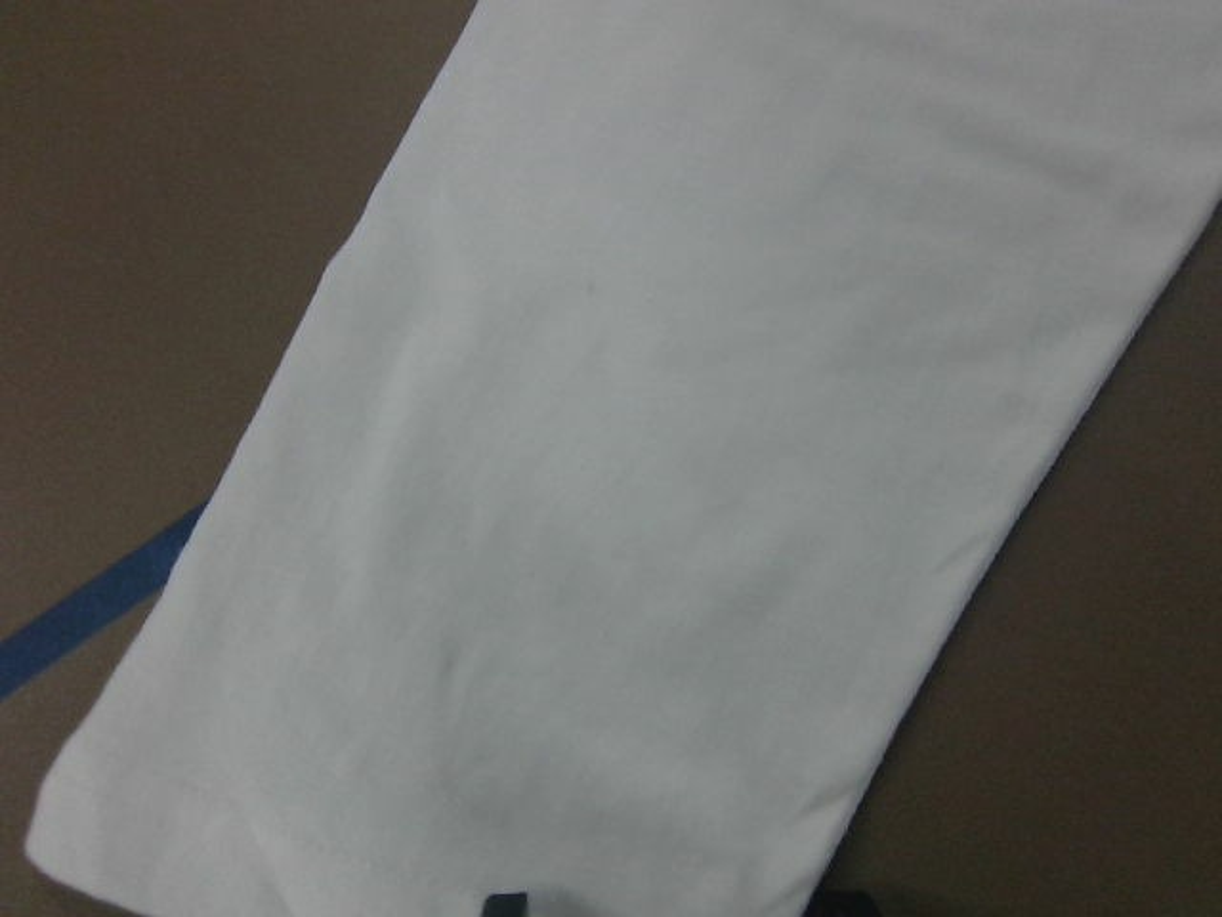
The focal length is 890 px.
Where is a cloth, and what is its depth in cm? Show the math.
Location: (711, 329)
Endpoints: (330, 264), (953, 621)
Apparent size = √((953 − 330)² + (621 − 264)²) = 718 px
Actual size ≈ 14.4 cm
Distance from the camera = focal length × actual size / apparent size = 890 × 14.4 / 718 = 17.8 cm
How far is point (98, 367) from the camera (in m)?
0.18
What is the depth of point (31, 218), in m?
0.20
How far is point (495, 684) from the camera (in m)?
0.16
